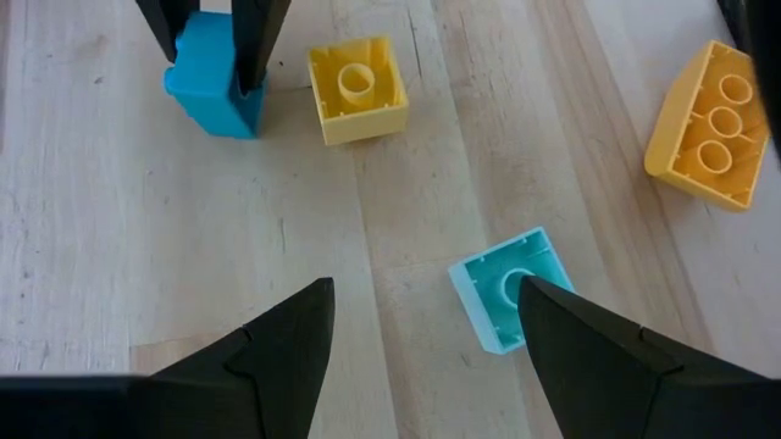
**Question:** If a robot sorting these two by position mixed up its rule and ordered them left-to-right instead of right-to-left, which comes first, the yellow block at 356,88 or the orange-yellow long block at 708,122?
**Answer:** The yellow block

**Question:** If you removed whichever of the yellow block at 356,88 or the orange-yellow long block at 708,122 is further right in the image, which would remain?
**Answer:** The yellow block

